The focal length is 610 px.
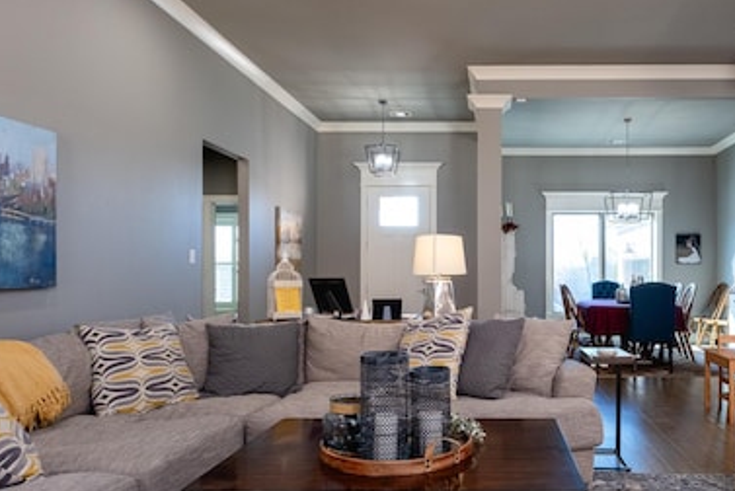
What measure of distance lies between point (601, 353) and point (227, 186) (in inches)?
230

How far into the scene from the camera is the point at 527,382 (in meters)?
3.20

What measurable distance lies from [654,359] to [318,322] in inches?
206

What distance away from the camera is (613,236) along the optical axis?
29.4 feet

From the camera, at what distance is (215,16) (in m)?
4.99

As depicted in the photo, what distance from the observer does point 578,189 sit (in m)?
9.04

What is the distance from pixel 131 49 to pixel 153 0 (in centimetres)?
47

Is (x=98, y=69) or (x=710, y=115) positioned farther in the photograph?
(x=710, y=115)

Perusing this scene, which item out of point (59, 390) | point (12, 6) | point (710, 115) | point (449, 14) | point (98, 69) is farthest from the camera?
point (710, 115)

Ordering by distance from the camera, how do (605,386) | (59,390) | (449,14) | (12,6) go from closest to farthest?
(59,390) → (12,6) → (449,14) → (605,386)

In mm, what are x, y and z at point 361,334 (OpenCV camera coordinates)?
(-20, 536, 3686)

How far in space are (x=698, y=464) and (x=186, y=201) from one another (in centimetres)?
398

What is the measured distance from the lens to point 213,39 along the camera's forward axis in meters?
5.37

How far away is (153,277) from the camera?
4449mm

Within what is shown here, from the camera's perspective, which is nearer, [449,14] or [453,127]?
[449,14]

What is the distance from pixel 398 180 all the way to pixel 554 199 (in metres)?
2.64

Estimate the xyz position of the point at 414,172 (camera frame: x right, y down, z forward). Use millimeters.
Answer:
(638, -921, 7973)

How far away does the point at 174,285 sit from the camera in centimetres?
472

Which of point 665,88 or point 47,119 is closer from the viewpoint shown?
point 47,119

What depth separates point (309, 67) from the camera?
604cm

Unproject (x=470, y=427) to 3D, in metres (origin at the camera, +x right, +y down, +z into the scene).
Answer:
(0.36, 0.64, 2.07)

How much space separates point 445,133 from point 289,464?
21.2ft

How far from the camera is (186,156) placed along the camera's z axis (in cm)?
495
